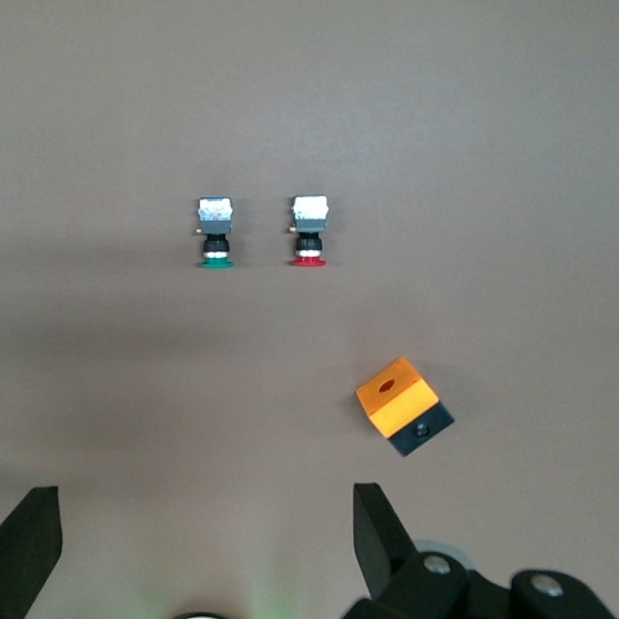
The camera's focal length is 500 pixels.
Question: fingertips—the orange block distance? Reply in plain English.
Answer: That's about 42.4 cm.

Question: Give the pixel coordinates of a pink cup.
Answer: I can't see the pink cup here.

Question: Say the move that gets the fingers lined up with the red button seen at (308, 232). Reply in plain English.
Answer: It needs 9.1 cm right and 10.1 cm up.

